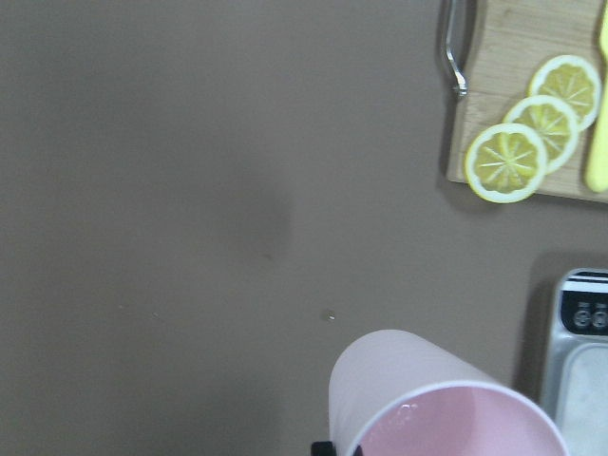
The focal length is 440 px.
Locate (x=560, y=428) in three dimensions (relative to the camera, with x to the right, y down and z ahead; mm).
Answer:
(188, 146, 324)

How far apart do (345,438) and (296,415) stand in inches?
7.99

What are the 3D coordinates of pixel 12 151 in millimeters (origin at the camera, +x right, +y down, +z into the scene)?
(-208, -56, 314)

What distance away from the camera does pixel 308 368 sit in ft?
1.14

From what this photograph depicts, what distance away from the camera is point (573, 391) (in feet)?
1.07

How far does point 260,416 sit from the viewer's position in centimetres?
34.4

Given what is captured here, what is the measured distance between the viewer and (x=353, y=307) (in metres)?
0.35

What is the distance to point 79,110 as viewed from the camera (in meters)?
0.32

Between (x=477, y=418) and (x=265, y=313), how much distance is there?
0.17 meters

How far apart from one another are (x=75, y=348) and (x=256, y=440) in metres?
0.15

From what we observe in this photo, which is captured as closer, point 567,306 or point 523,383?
point 567,306

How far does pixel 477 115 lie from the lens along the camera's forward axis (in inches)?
12.81

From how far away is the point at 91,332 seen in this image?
1.070 feet

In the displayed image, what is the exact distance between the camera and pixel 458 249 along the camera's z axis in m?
0.35

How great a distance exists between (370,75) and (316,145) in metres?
0.07

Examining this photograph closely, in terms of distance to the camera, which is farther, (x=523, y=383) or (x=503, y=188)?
(x=523, y=383)

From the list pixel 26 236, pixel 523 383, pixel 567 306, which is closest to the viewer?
pixel 26 236

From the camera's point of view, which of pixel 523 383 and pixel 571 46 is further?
pixel 523 383

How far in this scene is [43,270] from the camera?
12.60 inches

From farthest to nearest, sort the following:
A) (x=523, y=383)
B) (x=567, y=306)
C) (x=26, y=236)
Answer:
(x=523, y=383) > (x=567, y=306) > (x=26, y=236)

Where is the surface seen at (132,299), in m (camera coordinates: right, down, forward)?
(-0.128, 0.051, 0.328)

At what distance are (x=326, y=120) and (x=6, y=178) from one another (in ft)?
0.77

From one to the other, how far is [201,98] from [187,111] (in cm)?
1.4
